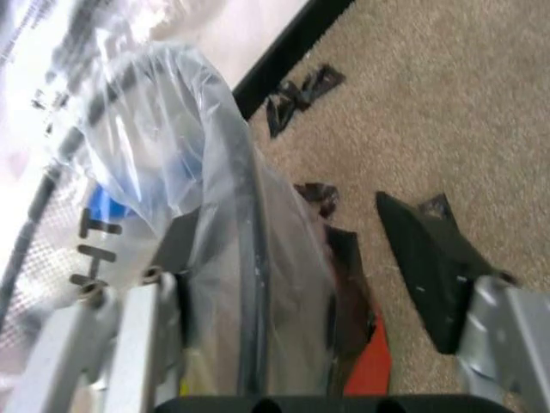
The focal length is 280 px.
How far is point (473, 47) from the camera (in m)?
0.31
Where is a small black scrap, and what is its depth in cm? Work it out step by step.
Pixel: (289, 98)
Endpoints: (286, 80), (309, 108)
Size in pixels = √((309 − 286)² + (108 − 80)²) = 36 px
Actual size ≈ 5.6 cm
Depth = focal length × actual size / size in pixels = 280 × 5.6 / 36 = 43.6 cm
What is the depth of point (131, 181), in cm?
18.9
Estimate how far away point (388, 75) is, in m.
0.36
